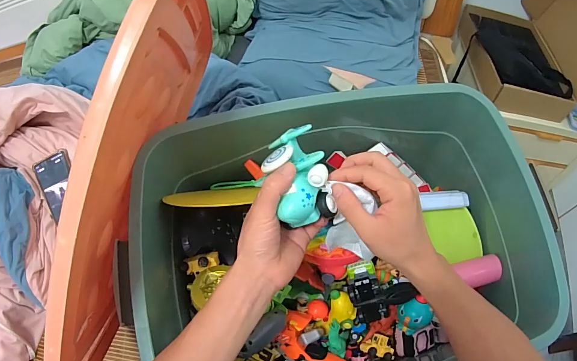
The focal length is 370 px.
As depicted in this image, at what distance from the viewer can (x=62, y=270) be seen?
252 millimetres

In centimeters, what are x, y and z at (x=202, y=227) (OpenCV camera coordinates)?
(-11.3, 6.1, 47.3)

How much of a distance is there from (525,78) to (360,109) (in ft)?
1.559

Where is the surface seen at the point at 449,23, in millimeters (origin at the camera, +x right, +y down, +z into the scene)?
(411, -414, 833)

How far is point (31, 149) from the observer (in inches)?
22.04

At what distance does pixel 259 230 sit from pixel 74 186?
0.550 feet

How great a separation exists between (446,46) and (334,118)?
50.6 centimetres

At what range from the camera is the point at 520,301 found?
1.366 ft

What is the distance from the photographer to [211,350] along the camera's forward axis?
0.305m

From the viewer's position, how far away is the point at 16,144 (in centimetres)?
56.0

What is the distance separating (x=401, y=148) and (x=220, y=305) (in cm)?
43.1

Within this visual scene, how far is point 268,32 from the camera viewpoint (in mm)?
761

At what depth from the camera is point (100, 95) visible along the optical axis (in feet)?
0.811

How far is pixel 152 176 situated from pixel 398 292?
36.2cm

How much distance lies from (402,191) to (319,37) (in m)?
0.510

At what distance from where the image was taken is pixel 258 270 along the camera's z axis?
33.4 centimetres

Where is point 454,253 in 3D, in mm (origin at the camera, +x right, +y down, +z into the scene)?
(256, 107, 522)

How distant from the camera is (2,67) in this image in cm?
95.6
